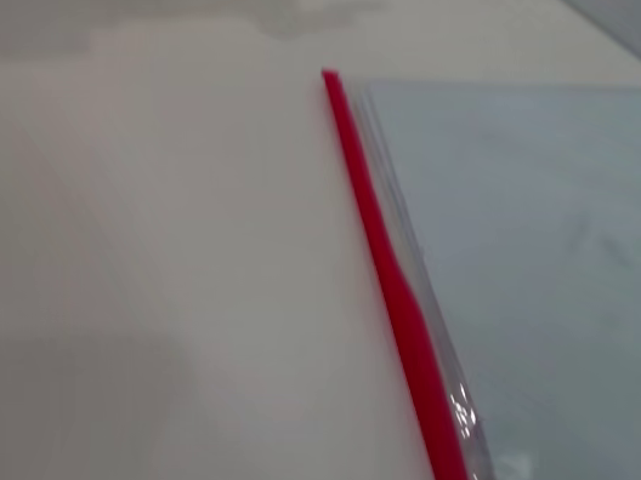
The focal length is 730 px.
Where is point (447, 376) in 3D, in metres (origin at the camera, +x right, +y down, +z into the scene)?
(0.047, 0.051, 0.273)

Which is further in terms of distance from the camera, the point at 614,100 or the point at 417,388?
the point at 614,100

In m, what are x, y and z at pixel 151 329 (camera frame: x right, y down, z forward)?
(-0.060, 0.032, 0.264)

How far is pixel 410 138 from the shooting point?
35.7cm

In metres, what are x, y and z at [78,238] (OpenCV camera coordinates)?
(-0.093, -0.001, 0.284)

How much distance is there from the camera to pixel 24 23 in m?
0.359

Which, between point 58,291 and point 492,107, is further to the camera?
point 492,107

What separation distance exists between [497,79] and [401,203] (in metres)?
0.117

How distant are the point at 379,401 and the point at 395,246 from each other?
74 mm

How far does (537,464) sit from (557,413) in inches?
0.94

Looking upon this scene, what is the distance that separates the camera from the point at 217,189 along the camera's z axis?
0.312 metres

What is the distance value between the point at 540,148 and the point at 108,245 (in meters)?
0.215

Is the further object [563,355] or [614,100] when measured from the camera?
[614,100]

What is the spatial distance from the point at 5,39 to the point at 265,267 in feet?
0.568

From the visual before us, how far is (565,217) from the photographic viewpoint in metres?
0.339

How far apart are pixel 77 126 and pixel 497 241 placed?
0.621ft

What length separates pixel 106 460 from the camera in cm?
23.1

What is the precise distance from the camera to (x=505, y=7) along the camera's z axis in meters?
0.450

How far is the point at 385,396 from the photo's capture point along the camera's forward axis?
0.865 feet

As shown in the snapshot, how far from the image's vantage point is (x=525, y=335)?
292mm

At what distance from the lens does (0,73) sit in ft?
1.097
